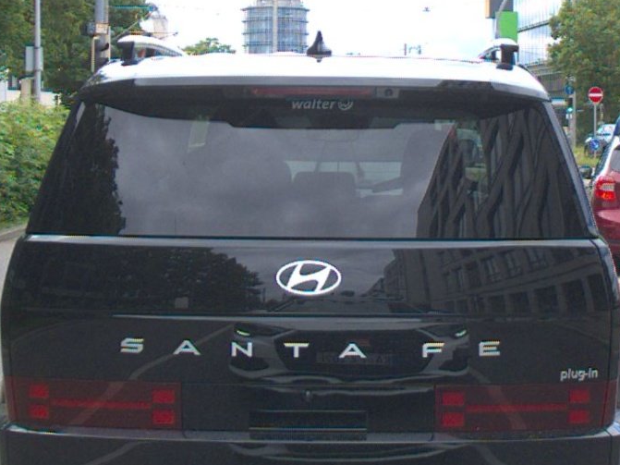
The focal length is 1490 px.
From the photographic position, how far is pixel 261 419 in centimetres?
380

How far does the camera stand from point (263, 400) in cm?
376

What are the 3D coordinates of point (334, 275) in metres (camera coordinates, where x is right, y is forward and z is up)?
(0.06, 3.68, -0.10)

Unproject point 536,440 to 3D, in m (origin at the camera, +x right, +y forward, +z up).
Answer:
(0.59, 3.90, -0.51)

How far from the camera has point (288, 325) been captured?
147 inches

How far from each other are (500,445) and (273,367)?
61 centimetres

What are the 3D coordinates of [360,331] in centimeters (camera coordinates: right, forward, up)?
(13, 378, -24)

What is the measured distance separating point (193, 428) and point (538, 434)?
2.90 feet

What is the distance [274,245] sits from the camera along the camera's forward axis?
3.75 meters

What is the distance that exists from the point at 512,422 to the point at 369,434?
1.26 feet

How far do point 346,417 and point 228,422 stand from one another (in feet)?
0.99

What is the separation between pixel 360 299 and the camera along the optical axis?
373 cm

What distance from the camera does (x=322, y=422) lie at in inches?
150

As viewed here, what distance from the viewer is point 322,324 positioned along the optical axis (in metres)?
3.71

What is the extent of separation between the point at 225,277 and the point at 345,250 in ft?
1.01

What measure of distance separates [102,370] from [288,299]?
1.62ft

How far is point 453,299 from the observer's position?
3.77 m

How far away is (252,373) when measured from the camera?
3753mm
